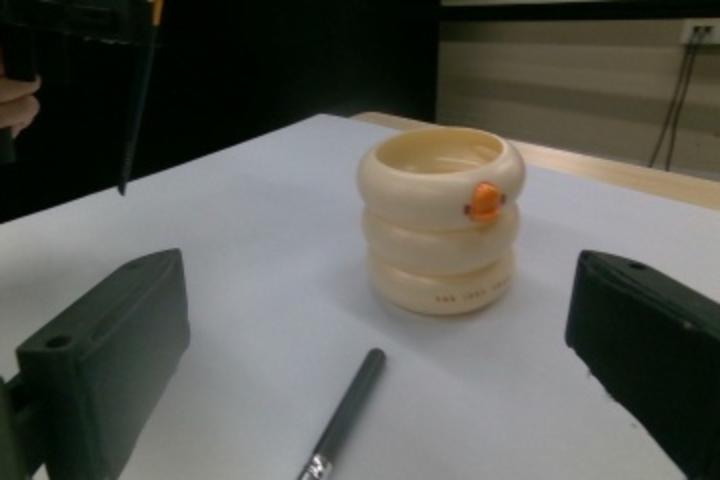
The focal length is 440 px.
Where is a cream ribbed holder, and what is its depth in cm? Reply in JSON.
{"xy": [433, 199], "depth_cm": 23.4}
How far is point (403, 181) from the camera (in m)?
0.24
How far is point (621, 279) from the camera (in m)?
0.08
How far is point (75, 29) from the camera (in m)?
0.23
